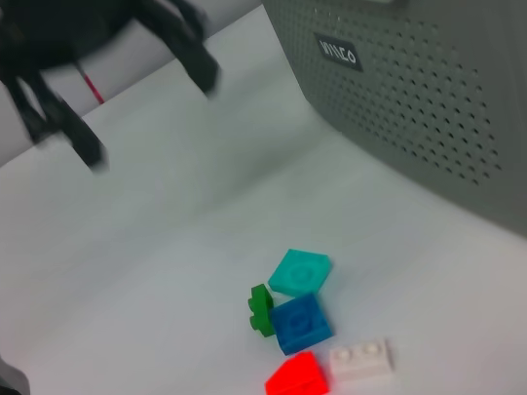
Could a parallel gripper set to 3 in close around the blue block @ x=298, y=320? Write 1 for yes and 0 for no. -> 1
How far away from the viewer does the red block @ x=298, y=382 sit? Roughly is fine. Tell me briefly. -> The depth is 13 in.
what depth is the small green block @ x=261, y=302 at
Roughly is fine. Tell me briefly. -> Somewhere near 15 in.
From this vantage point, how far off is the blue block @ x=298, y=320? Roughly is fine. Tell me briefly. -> The blue block @ x=298, y=320 sits about 14 in away.
